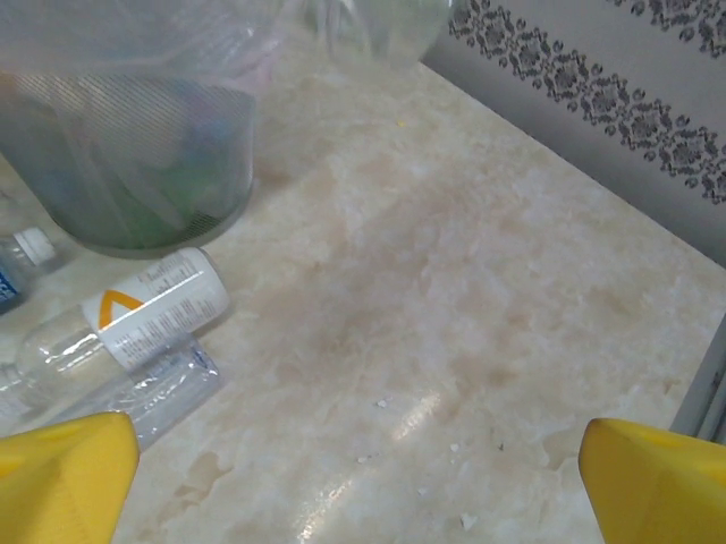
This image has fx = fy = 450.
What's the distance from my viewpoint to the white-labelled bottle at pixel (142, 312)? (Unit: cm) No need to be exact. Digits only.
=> 34
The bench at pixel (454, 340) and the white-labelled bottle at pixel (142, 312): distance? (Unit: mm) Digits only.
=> 284
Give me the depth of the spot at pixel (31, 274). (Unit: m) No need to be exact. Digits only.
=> 0.41
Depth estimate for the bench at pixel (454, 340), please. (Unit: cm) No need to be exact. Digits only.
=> 44
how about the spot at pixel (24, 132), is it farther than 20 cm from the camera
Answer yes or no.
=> Yes.
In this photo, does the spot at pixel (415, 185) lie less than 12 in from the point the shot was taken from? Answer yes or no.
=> No.
